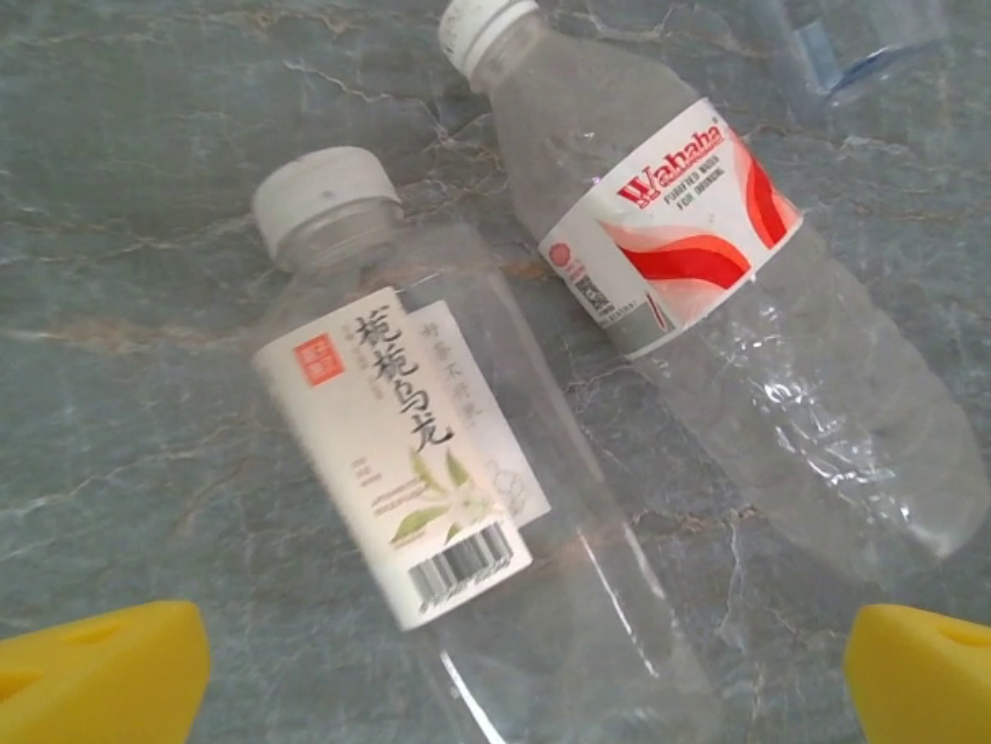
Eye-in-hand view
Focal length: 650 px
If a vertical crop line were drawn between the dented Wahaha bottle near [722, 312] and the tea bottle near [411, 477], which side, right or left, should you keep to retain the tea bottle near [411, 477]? left
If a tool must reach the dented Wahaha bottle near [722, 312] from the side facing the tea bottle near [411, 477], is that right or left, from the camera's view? left
